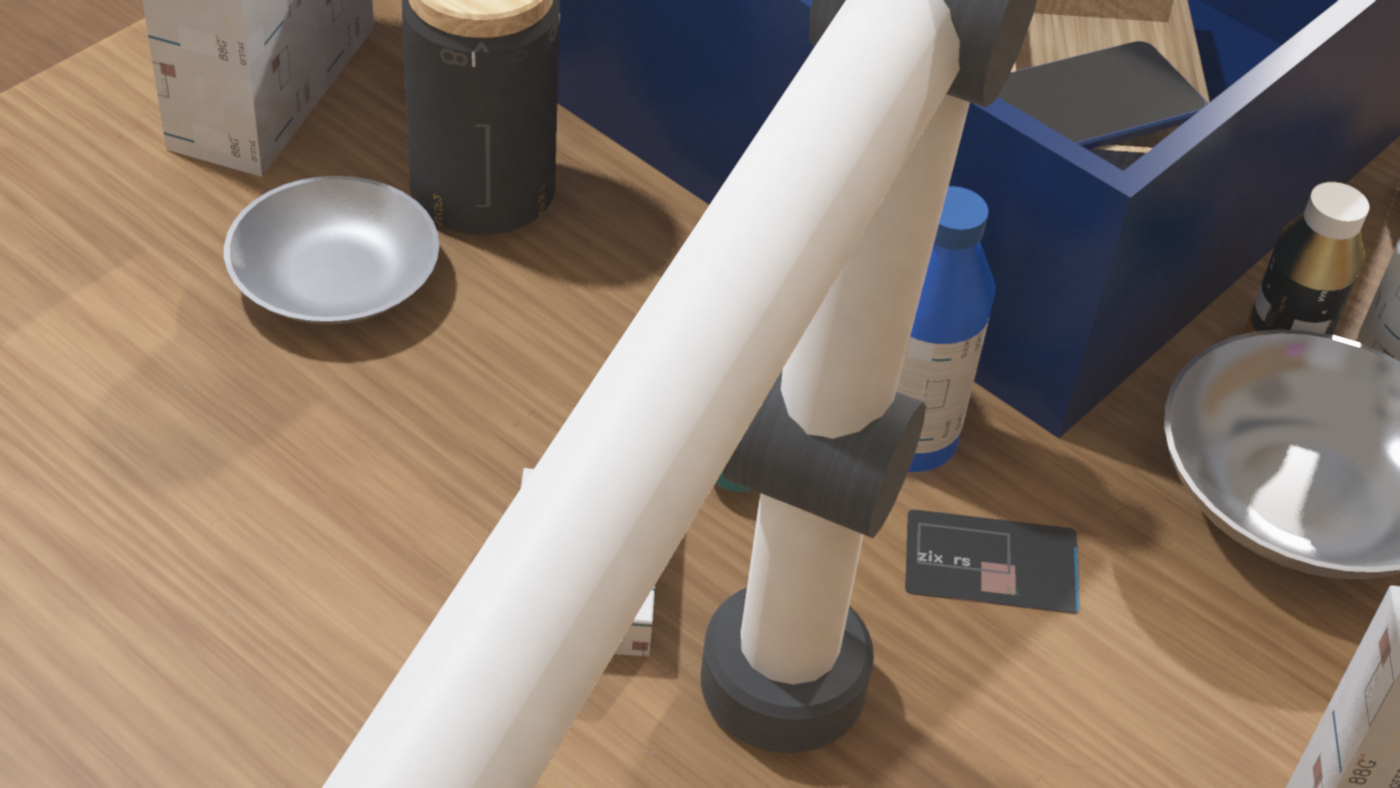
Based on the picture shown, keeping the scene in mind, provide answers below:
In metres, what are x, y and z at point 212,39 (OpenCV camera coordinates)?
(-0.265, -0.193, 1.111)

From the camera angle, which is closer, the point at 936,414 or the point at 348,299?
the point at 936,414

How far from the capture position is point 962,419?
1.046 m

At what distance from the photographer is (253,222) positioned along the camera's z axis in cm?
112.2

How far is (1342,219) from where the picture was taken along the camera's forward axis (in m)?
1.055

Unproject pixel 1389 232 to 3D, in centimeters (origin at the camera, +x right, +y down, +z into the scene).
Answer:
(40.9, -9.6, 121.1)

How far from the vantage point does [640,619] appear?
0.944m

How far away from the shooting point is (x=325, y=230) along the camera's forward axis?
3.743 feet

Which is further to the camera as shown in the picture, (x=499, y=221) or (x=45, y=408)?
(x=499, y=221)

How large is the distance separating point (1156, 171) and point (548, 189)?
35.6cm

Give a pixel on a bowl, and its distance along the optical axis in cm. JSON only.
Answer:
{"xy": [331, 249], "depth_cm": 113.2}

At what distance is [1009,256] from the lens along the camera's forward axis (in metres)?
1.032

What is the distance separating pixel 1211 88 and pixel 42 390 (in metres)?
0.729

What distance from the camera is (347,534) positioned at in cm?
100.2

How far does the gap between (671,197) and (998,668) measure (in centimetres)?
36.2

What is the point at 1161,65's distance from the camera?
47.99 inches

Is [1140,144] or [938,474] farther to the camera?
[1140,144]

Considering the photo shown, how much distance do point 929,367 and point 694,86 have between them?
0.790 ft
